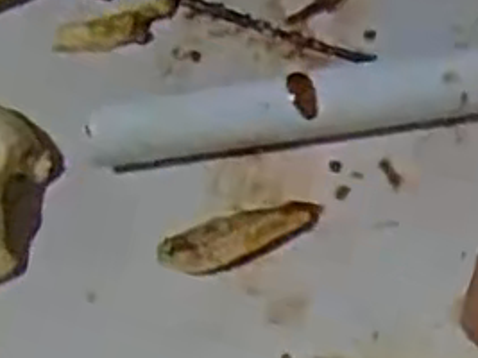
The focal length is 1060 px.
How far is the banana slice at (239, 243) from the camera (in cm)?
39.6
